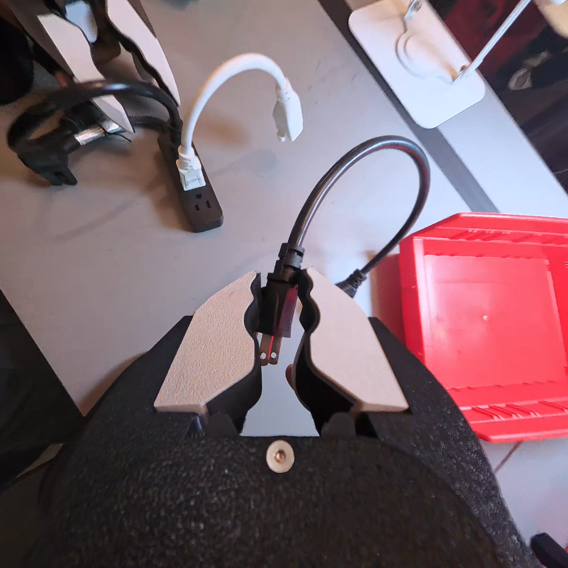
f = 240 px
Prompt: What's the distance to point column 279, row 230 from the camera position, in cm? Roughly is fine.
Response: 31 centimetres

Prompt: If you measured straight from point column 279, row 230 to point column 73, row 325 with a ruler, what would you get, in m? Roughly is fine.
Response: 0.25 metres

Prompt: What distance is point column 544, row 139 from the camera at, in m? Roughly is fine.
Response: 1.43 metres

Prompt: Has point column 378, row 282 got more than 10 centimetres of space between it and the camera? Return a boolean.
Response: True

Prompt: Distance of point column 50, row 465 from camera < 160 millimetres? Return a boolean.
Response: False

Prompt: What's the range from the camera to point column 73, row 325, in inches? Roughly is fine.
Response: 10 inches

